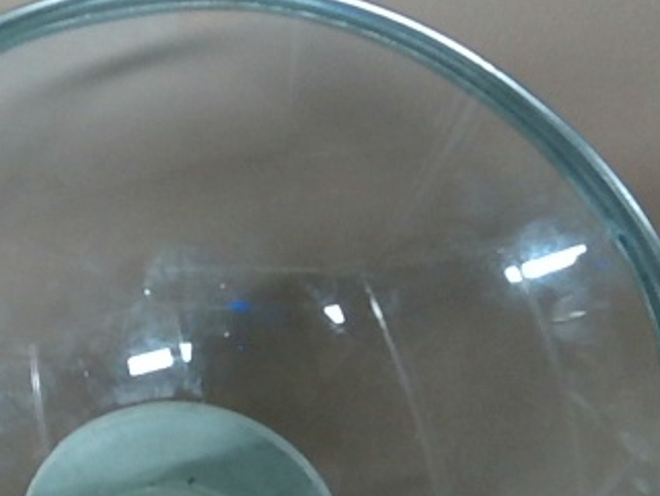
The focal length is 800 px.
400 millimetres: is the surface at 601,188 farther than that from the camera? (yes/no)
No.
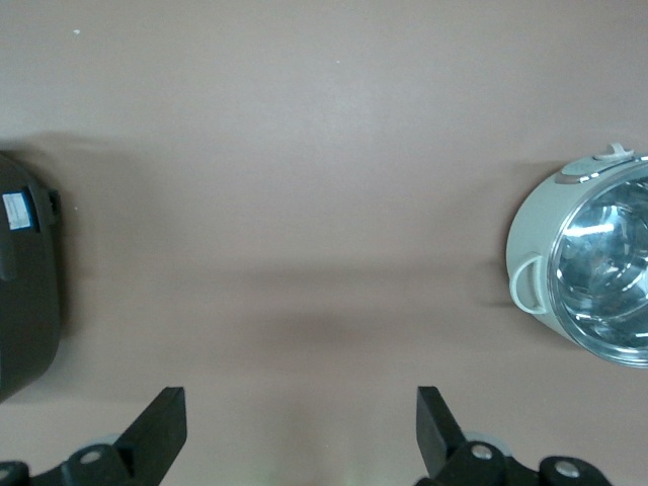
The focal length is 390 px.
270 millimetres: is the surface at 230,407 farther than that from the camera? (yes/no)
Yes.
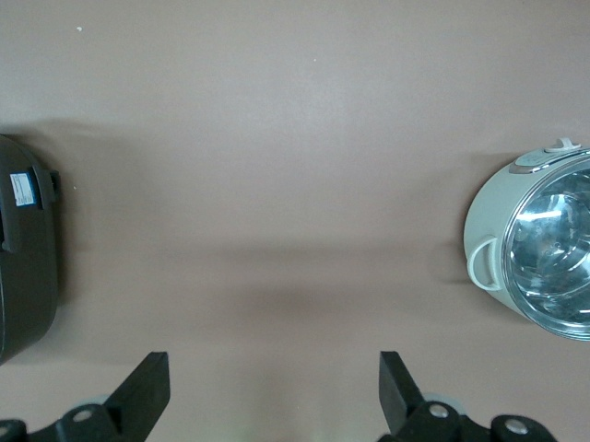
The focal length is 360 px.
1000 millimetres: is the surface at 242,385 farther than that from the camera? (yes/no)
No.
